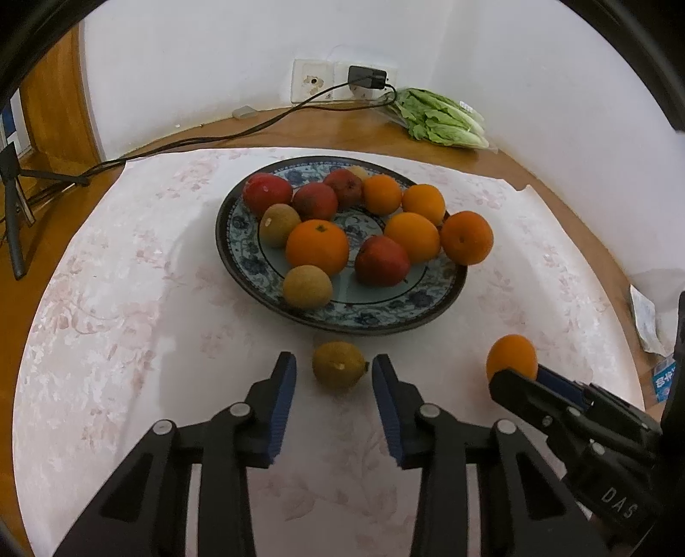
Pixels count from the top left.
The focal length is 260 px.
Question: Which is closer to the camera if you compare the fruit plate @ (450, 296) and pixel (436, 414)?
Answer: Pixel (436, 414).

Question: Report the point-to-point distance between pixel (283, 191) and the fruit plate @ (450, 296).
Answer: About 12.3 cm.

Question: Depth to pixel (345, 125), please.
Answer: About 34.1 cm.

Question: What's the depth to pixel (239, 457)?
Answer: About 6.2 cm.

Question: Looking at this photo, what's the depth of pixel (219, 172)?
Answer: About 22.1 cm.

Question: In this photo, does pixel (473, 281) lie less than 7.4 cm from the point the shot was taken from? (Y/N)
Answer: N.

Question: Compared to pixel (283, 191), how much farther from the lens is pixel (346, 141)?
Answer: About 14.5 cm.

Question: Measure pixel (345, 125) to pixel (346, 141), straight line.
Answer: About 6.4 cm.

